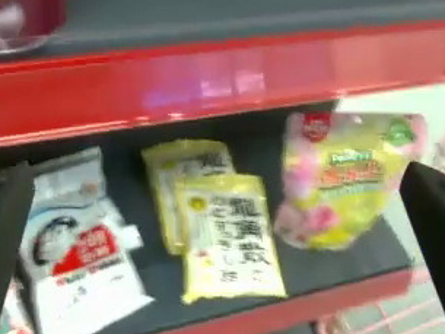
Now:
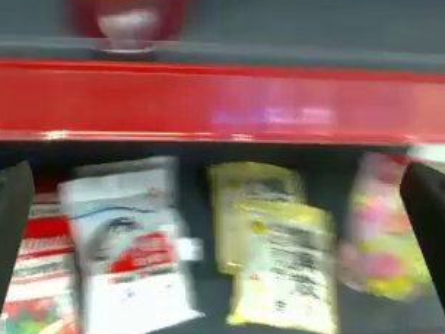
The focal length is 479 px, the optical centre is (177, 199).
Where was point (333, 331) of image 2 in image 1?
[284, 291]
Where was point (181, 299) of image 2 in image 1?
[133, 287]
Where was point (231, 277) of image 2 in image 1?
[180, 257]
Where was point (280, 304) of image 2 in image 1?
[232, 274]
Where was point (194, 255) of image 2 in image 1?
[139, 242]
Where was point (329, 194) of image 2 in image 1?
[258, 160]
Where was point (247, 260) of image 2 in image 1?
[192, 238]
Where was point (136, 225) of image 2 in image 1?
[76, 222]
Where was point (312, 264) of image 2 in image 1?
[255, 230]
